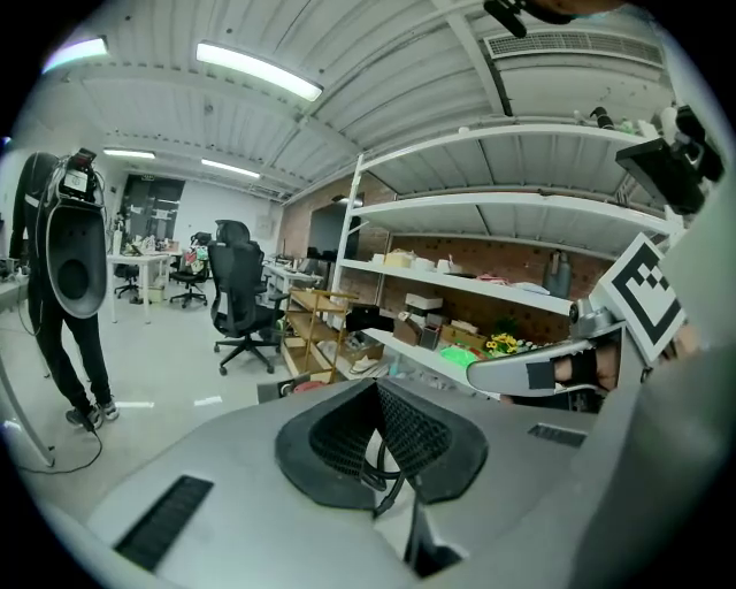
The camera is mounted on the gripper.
camera depth of the point at 345,344	52.9 inches
the point at 444,171 distance from lens	45.3 inches
farther of the point at 266,388 and the point at 230,260	the point at 230,260
